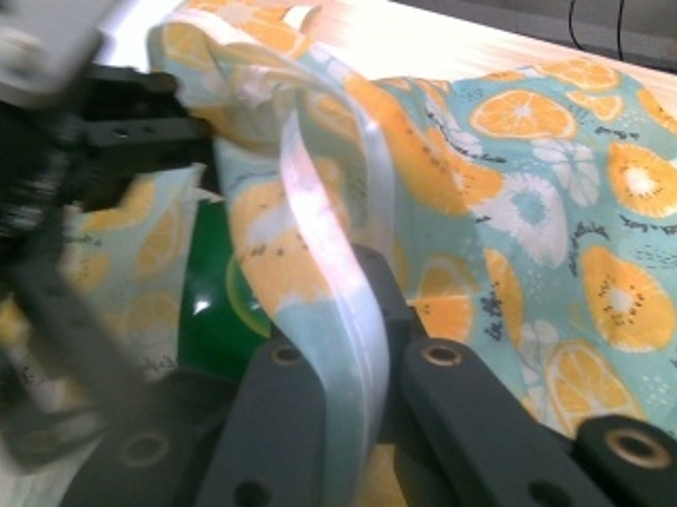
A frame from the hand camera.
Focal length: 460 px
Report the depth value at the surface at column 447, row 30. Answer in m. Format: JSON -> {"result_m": 0.391}
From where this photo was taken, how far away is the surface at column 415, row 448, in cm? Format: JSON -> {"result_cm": 7.0}
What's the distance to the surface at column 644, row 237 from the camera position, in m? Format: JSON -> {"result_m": 0.240}
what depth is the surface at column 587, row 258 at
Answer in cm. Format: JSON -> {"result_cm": 23.6}
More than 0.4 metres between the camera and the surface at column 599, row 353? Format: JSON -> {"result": false}
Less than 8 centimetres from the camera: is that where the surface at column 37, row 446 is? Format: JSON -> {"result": false}
